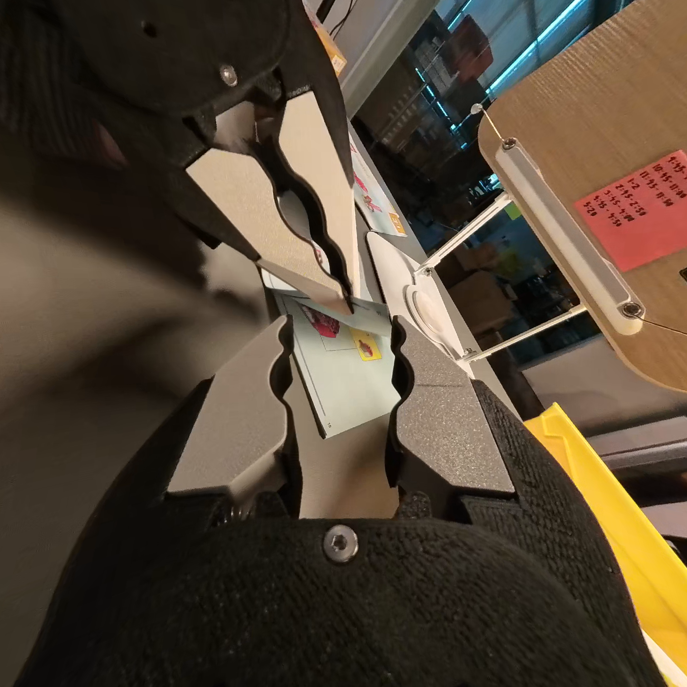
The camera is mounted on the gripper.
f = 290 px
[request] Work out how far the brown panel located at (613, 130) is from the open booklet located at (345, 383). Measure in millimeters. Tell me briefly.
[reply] Around 332 mm.
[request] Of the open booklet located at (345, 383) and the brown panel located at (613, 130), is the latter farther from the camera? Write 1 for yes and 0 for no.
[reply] 1
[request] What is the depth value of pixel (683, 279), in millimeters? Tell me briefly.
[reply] Depth: 225 mm.
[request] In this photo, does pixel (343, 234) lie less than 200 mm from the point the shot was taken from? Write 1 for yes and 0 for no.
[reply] 1
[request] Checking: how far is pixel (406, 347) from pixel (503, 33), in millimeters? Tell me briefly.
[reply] 5598 mm
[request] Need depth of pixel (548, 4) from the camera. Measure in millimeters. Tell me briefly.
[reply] The camera is 3533 mm from pixel (548, 4).
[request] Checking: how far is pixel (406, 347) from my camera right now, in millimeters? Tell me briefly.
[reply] Somewhere near 108 mm.
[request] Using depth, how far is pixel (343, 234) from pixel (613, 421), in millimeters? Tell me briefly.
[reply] ~4189 mm
